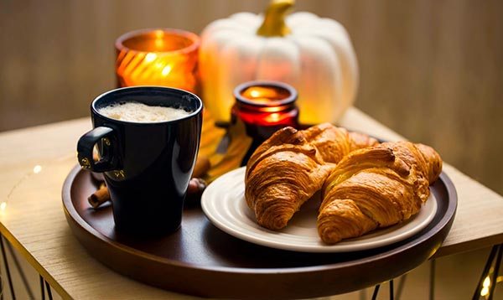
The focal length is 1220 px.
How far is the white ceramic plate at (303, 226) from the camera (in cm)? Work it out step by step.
Endpoints: (202, 193), (432, 221)
Real size ≈ 22.5 cm
Size in the image = √((432 − 202)² + (221 − 193)²) = 232 px
Distance = focal length × real size / size in the image = 1220 × 22.5 / 232 = 118.3 cm
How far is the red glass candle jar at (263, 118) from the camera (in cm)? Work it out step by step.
Endpoints: (243, 83), (243, 166)
Real size ≈ 9.3 cm
Size in the image = 166 − 83 = 83 px
Distance = focal length × real size / size in the image = 1220 × 9.3 / 83 = 136.7 cm
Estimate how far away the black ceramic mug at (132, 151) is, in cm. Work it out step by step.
Endpoints: (141, 86), (141, 235)
Real size ≈ 14.4 cm
Size in the image = 235 − 86 = 149 px
Distance = focal length × real size / size in the image = 1220 × 14.4 / 149 = 117.9 cm
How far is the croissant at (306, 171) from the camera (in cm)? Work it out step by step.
Endpoints: (258, 224), (359, 133)
Real size ≈ 13.4 cm
Size in the image = √((359 − 258)² + (224 − 133)²) = 136 px
Distance = focal length × real size / size in the image = 1220 × 13.4 / 136 = 120.2 cm
